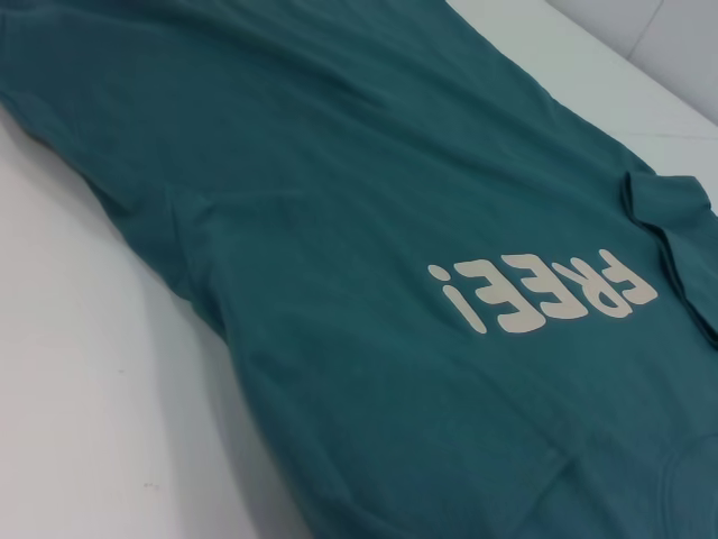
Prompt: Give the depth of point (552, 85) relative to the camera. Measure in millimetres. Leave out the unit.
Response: 711

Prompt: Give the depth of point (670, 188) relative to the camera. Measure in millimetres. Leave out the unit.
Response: 528

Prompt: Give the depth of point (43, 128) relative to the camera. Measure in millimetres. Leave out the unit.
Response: 325

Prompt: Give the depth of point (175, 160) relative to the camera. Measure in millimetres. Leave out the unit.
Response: 350

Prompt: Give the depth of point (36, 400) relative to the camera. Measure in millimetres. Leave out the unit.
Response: 225

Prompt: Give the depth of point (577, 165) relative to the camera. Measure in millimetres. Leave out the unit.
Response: 546

